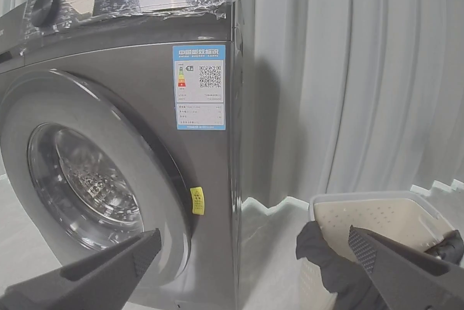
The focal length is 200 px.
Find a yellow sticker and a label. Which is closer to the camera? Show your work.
Yellow sticker: pixel (196, 201), depth ≈ 30.7 cm
Label: pixel (199, 87), depth ≈ 24.9 cm
Compare the depths: 24.9 < 30.7
Closer to the camera: label
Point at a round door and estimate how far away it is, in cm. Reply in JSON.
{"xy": [85, 186], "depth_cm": 40.7}
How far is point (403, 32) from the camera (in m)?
0.725
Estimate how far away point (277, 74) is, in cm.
75.7
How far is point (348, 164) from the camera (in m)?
0.924
